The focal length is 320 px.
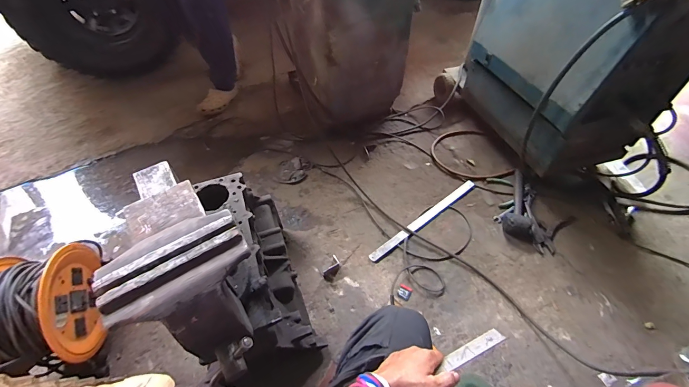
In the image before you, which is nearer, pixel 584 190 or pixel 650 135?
pixel 650 135

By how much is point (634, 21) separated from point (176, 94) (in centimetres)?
183.9

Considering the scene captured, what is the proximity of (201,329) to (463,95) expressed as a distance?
4.740ft

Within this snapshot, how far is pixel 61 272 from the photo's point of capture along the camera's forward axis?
2.588 feet

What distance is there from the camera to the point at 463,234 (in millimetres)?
1132

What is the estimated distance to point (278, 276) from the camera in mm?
868

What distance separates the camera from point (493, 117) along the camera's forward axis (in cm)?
135.0

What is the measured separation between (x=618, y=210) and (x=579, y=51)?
2.019 feet

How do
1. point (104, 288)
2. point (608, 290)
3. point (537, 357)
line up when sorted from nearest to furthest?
point (104, 288), point (537, 357), point (608, 290)

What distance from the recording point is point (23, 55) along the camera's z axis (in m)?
1.94

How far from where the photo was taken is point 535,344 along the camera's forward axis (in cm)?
91.0

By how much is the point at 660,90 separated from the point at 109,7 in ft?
7.56

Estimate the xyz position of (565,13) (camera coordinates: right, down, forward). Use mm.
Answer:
(677, -551, 985)

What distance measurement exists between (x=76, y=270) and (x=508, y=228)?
4.259ft

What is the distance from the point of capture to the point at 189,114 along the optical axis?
63.30 inches

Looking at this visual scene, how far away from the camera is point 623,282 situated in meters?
1.01

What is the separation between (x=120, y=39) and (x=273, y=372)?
1.77 metres

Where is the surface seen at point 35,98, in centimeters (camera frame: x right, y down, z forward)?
(-164.2, -50.5, 170.5)

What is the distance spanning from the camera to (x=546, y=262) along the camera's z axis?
3.474ft

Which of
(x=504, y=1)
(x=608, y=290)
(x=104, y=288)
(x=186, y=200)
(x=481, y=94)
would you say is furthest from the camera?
(x=481, y=94)

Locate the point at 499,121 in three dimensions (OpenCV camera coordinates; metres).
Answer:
(0.636, -0.297, 1.314)

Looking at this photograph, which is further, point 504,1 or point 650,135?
point 504,1
